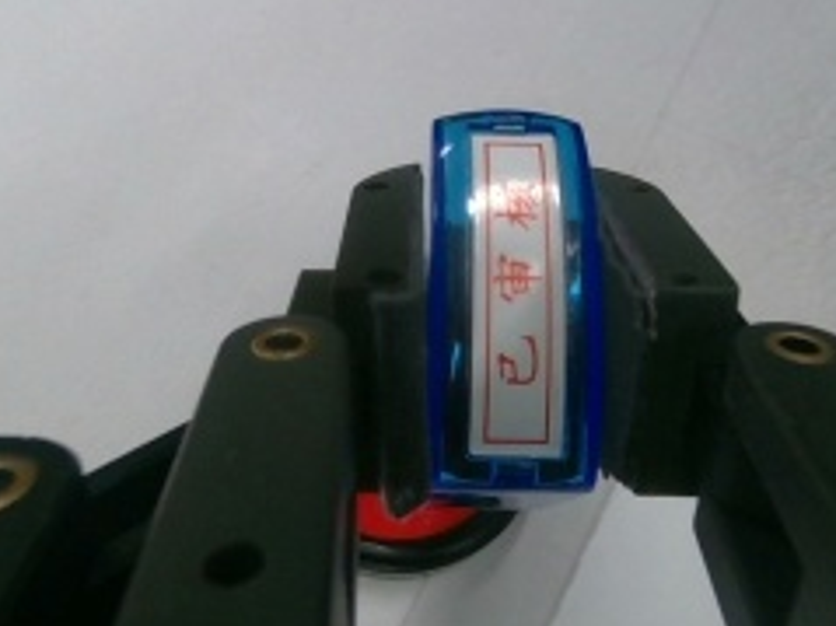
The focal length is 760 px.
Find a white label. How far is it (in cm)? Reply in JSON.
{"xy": [515, 358], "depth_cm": 9.8}
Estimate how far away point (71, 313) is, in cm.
20.1
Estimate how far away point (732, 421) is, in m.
0.078
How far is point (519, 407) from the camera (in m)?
0.098
